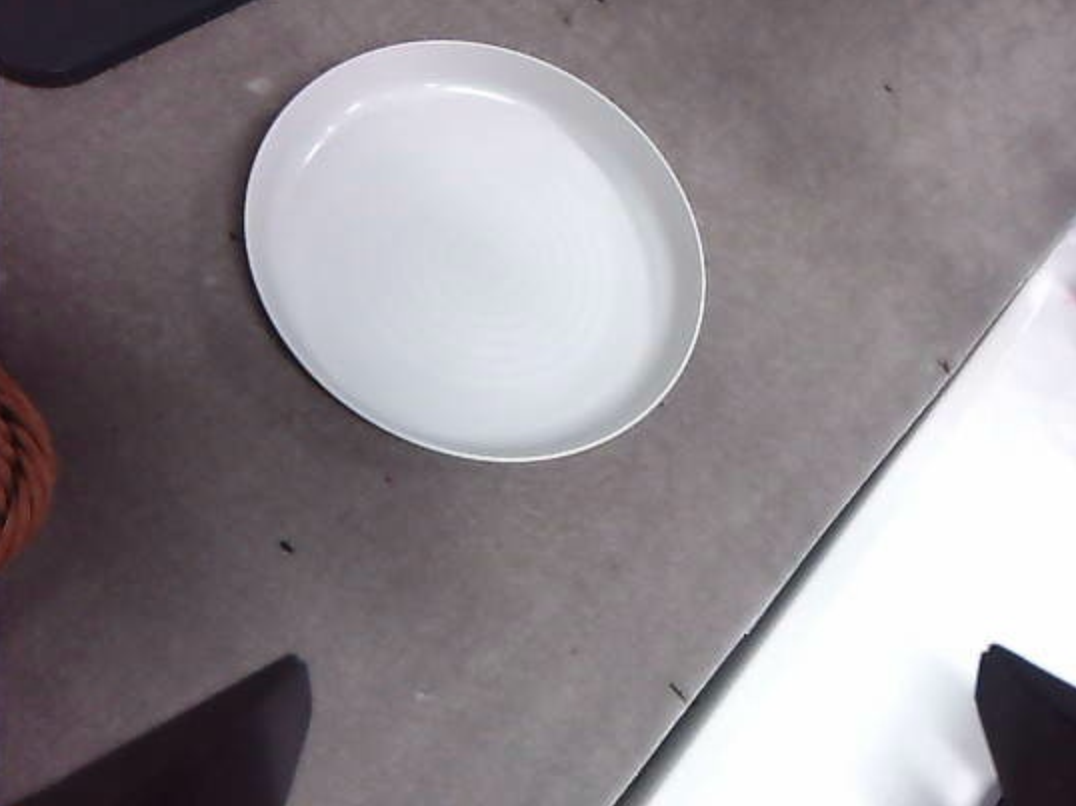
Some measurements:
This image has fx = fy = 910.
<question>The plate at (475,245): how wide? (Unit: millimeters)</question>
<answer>186</answer>
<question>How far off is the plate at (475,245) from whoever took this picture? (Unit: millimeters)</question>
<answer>382</answer>
